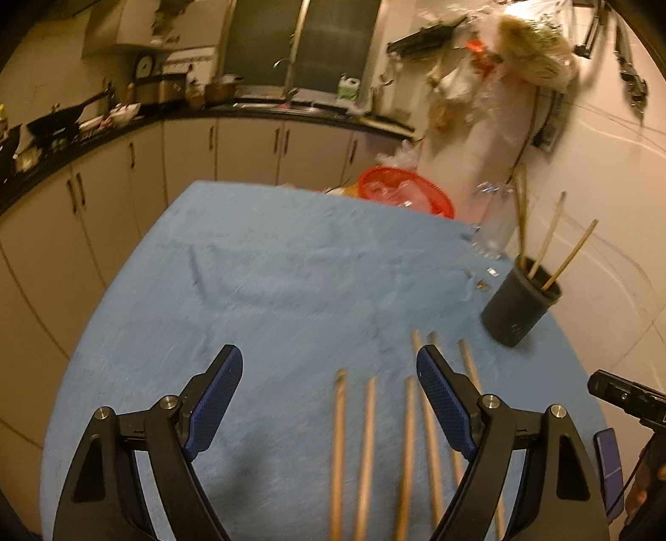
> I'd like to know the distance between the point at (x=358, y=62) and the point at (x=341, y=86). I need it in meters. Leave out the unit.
0.27
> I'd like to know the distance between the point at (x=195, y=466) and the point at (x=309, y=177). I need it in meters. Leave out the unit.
1.44
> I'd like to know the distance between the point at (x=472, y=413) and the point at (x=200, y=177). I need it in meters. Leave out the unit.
1.60
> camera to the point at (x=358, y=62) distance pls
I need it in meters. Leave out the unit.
1.46
